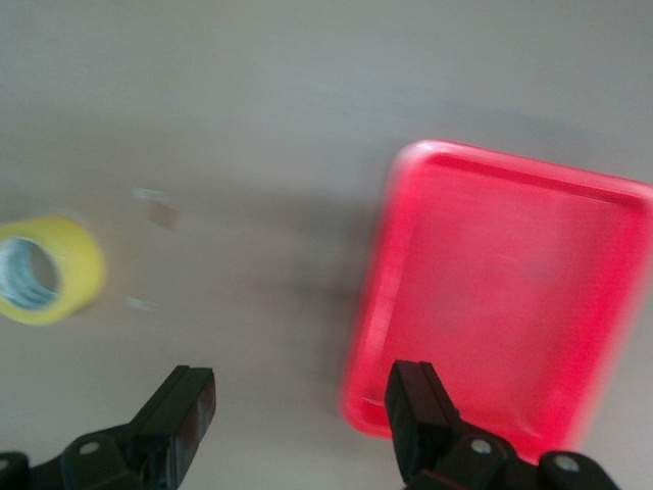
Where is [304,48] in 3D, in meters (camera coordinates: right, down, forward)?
(-0.024, -0.195, 0.387)

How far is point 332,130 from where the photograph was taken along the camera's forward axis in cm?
40.4

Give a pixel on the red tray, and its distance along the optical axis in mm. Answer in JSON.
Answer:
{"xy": [509, 296], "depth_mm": 432}

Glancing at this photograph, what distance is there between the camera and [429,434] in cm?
12.7

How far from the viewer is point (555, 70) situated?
37.8 cm

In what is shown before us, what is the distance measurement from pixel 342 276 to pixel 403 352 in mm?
114

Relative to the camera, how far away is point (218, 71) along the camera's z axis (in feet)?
1.304

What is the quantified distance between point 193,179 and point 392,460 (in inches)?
16.33

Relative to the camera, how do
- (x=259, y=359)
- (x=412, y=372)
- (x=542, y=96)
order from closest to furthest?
(x=412, y=372)
(x=542, y=96)
(x=259, y=359)

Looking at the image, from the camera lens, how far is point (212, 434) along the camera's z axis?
19.69 inches

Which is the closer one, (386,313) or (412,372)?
(412,372)

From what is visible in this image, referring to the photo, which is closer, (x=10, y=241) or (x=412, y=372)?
(x=412, y=372)

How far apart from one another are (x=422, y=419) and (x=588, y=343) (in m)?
0.395

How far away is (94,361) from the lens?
487 mm

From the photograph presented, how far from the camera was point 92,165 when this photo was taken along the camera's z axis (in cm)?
42.9

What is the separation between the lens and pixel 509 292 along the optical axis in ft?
1.412

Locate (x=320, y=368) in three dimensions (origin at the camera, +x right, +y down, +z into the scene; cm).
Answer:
(-1.0, 14.4, 46.7)

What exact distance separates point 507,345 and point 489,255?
0.358ft
